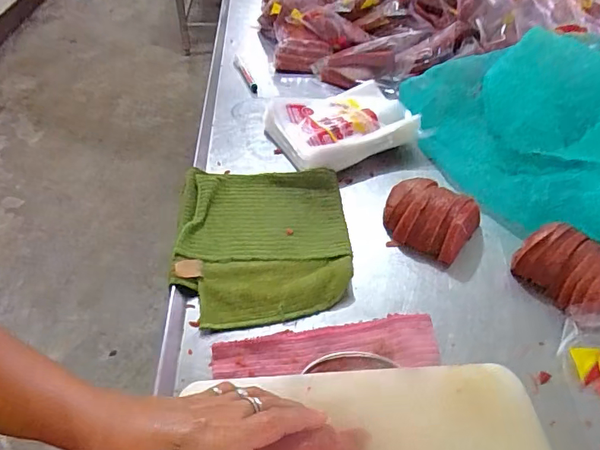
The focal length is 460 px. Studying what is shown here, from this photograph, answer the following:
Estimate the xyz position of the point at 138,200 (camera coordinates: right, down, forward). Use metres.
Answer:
(-0.641, -0.095, 1.813)

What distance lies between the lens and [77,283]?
1.569 m

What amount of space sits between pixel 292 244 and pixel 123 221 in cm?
135.5

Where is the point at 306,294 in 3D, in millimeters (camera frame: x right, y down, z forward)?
(6, 74, 488)

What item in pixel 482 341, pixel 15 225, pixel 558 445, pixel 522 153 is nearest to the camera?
pixel 558 445

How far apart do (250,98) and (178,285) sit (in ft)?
1.390

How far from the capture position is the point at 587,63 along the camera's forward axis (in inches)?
25.25

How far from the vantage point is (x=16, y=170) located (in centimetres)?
196.8

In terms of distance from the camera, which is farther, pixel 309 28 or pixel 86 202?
pixel 86 202

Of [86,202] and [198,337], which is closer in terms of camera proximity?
[198,337]

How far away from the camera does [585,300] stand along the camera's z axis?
0.466 metres

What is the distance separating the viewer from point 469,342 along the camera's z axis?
461 mm

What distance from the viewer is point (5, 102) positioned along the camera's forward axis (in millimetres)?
2244

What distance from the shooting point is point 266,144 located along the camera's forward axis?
69.9 cm

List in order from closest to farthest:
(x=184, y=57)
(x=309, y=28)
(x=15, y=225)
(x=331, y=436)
(x=331, y=436) → (x=309, y=28) → (x=15, y=225) → (x=184, y=57)

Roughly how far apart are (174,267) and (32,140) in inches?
77.82

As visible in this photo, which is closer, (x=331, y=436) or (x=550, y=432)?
(x=331, y=436)

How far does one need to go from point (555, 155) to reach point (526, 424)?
348 millimetres

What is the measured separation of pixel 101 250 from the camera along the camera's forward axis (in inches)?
63.43

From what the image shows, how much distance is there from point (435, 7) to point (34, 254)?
151.2 cm

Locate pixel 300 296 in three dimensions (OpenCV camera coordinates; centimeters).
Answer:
(0.0, 7.5, 48.6)

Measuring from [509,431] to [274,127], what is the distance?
1.617ft

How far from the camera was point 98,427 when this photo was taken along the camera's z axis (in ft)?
0.939
